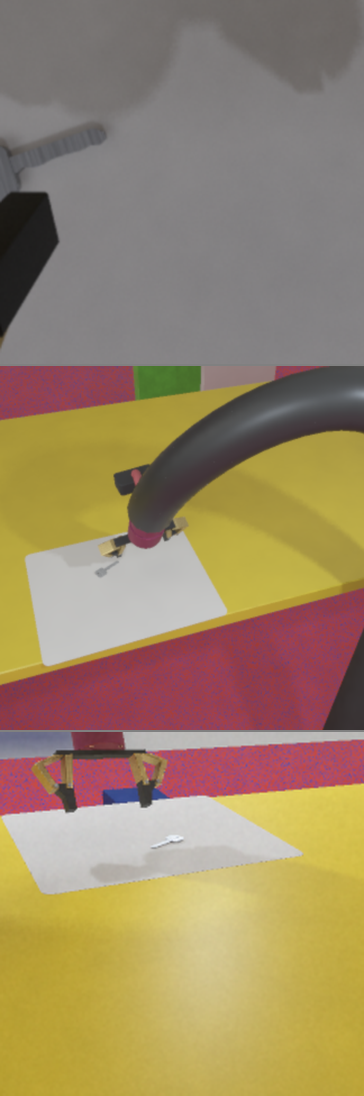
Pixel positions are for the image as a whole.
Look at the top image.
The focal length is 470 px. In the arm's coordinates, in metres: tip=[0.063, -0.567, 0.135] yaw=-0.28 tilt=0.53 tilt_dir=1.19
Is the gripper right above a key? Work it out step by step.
Key: at (7, 168)
Going straight down, the gripper lands at: (222, 202)
Offset right in the image: about -0.071 m
Offset up in the image: about 0.012 m
Image right, in the arm's axes = (cos(yaw), sin(yaw)) = (cos(-0.28), sin(-0.28)) = (0.961, -0.276)
Image up, in the arm's axes = (-sin(yaw), cos(yaw)) = (0.276, 0.961)
Move = offset right * image right + offset up * image up = -0.071 * (0.961, -0.276) + 0.012 * (0.276, 0.961) = (-0.065, 0.031) m
Target = tip + move = (0.063, -0.567) + (-0.065, 0.031) = (-0.002, -0.536) m
Distance to move = sqrt((-0.065)^2 + 0.031^2) = 0.072 m
Lined up (within 0.02 m)? 0.072 >= 0.02, so no
